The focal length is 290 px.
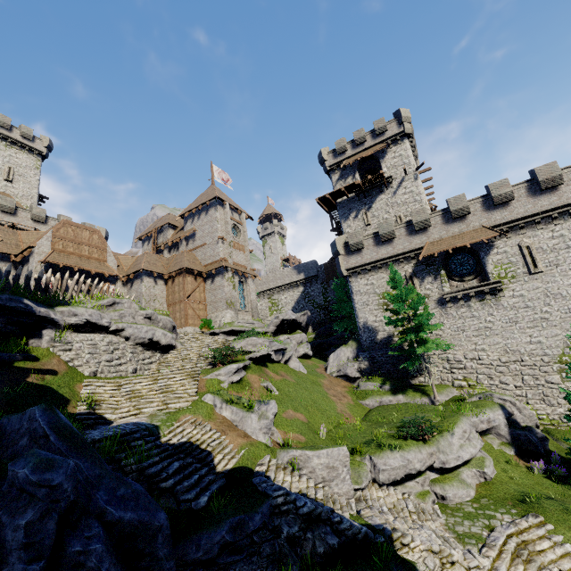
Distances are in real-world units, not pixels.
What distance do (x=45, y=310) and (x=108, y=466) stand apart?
10.8 metres

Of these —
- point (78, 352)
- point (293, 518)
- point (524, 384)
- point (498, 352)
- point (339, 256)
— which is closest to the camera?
point (293, 518)

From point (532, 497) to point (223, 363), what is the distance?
16.8m

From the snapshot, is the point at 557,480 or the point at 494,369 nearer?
the point at 557,480

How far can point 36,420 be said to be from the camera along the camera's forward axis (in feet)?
24.6

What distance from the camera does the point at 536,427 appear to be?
685 inches

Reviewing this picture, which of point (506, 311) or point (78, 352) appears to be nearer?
point (78, 352)

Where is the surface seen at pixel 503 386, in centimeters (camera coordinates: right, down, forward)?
(1588, 737, 2078)

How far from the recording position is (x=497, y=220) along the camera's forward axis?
75.1 ft

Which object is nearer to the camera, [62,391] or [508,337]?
[62,391]

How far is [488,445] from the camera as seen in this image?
15.9 metres

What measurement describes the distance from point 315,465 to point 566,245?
77.5ft

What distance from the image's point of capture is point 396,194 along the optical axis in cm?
3312

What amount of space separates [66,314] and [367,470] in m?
17.4

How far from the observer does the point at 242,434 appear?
41.3ft

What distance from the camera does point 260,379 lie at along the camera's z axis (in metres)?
18.2

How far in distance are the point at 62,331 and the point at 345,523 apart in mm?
16426

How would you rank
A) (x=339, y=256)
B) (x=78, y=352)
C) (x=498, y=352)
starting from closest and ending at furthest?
(x=78, y=352), (x=498, y=352), (x=339, y=256)

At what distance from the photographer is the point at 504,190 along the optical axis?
22.5m

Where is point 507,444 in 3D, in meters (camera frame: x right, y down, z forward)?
(12.46, 8.95, 16.05)

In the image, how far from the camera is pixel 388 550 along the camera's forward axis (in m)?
8.82

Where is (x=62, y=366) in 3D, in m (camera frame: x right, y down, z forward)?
(-11.26, 4.07, 14.38)

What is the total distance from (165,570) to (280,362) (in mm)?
17863
